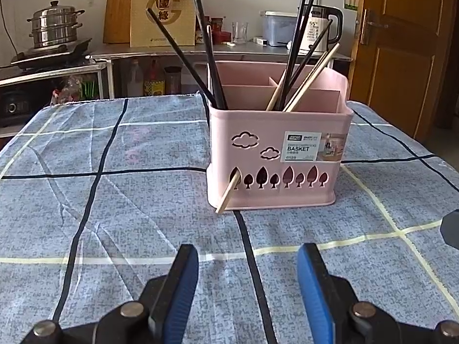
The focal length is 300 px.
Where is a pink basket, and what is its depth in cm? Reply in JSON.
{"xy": [254, 141], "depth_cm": 28.8}
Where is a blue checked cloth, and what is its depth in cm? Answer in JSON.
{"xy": [88, 205], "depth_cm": 30.0}
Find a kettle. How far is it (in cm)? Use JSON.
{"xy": [319, 14], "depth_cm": 118.9}
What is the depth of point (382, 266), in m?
0.254
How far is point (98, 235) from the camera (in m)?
0.260
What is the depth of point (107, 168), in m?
0.367
